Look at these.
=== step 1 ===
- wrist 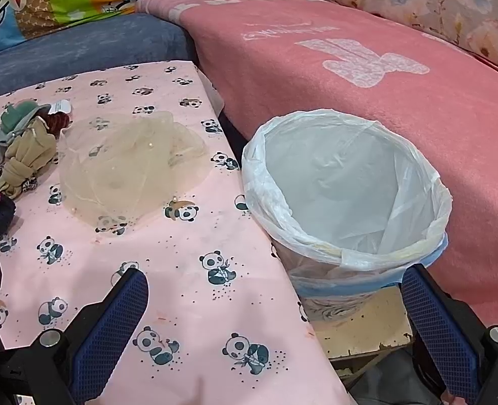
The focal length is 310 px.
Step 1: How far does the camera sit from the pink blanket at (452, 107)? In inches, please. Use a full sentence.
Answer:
The distance from the camera to the pink blanket at (452, 107) comes out to 17.9 inches.
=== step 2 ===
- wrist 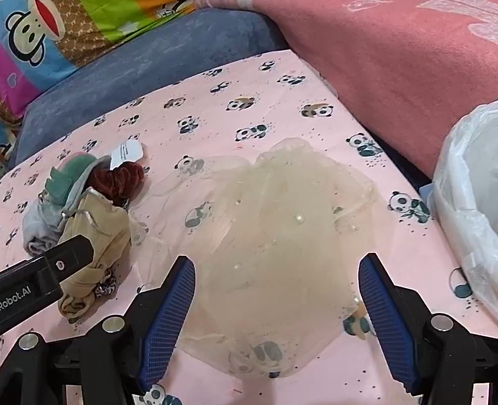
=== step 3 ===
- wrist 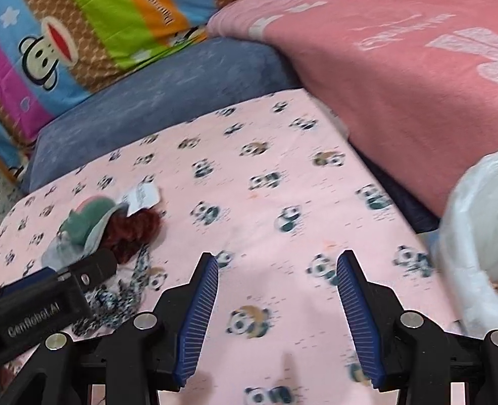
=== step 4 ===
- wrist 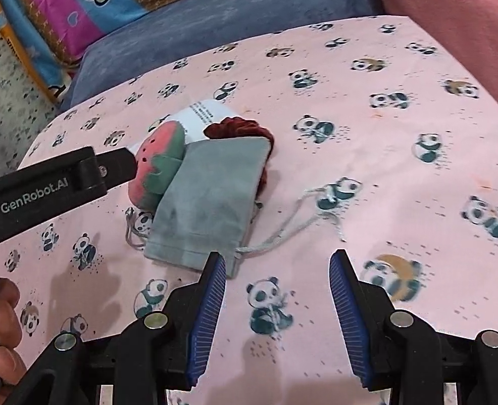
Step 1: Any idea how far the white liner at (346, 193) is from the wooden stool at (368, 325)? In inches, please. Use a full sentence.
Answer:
The distance from the white liner at (346, 193) to the wooden stool at (368, 325) is 9.1 inches.
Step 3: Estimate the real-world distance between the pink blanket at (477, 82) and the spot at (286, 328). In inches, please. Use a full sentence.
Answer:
Measured in 3D, the distance from the pink blanket at (477, 82) to the spot at (286, 328) is 14.3 inches.
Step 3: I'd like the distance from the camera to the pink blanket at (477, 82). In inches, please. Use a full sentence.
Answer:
The pink blanket at (477, 82) is at a depth of 11.6 inches.
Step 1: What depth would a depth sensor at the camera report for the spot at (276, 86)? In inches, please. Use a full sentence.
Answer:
The distance between the lens and the spot at (276, 86) is 22.4 inches.
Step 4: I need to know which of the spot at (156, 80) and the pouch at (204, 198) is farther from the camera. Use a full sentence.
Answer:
Of the pair the spot at (156, 80) and the pouch at (204, 198), the one farther out is the spot at (156, 80).
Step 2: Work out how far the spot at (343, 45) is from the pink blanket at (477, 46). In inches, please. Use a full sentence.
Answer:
The Euclidean distance from the spot at (343, 45) to the pink blanket at (477, 46) measures 10.0 inches.
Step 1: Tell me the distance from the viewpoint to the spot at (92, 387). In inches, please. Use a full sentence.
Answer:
The distance from the camera to the spot at (92, 387) is 2.7 inches.
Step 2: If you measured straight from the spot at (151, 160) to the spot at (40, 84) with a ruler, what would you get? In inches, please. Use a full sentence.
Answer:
The actual distance between the spot at (151, 160) and the spot at (40, 84) is close to 30.3 inches.
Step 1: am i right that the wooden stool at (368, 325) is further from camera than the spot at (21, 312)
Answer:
Yes
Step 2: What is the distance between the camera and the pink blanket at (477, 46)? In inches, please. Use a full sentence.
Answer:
By my estimate, the pink blanket at (477, 46) is 10.5 inches from the camera.
